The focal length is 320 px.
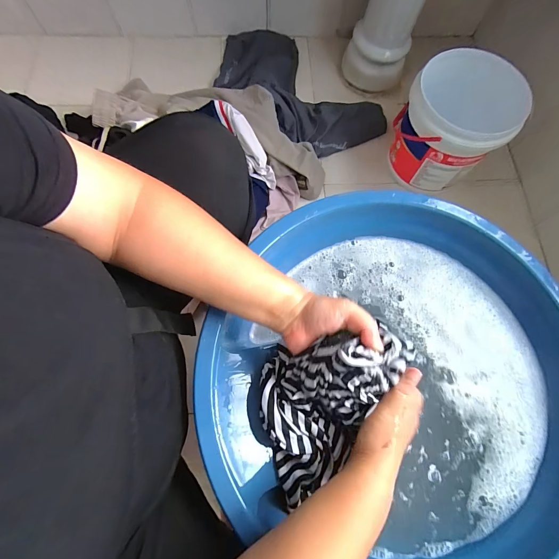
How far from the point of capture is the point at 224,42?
110.6 cm

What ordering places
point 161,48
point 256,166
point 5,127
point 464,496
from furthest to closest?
point 161,48 > point 256,166 > point 464,496 > point 5,127

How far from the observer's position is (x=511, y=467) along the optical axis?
0.403m

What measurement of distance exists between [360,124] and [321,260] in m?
0.718

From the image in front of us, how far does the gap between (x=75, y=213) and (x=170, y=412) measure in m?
0.221

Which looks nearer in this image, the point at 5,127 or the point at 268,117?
the point at 5,127

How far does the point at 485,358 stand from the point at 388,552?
0.275 m

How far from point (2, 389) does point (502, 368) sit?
0.535 metres

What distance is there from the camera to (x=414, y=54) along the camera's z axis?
1176 mm

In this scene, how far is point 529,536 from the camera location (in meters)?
0.360

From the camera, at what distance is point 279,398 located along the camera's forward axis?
36.4 cm

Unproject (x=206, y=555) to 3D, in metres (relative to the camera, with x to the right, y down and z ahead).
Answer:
(-0.081, 0.303, 0.349)

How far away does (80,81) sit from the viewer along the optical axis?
1.212 meters

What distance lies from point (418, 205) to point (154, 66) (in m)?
1.184

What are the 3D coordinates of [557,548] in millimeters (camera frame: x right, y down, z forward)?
(298, 288, 339)

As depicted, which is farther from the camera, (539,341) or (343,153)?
(343,153)

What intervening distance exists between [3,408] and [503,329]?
0.553m

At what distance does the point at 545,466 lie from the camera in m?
0.398

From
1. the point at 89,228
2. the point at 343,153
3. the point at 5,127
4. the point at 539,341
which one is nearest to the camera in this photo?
the point at 5,127

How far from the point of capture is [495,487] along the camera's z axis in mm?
394

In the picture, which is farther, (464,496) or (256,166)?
(256,166)

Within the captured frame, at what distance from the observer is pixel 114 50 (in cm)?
113.0

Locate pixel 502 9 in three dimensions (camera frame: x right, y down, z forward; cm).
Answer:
(73.9, -89.4, 105.1)
